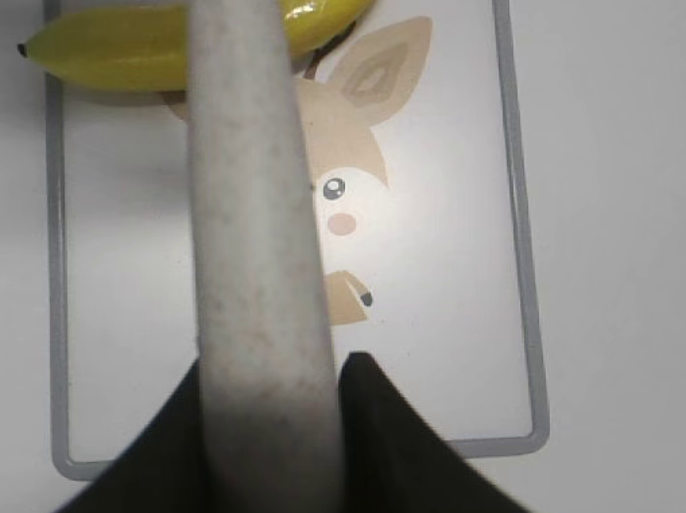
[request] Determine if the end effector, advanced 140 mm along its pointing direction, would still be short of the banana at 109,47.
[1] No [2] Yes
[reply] [2] Yes
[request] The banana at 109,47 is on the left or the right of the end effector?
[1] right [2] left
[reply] [2] left
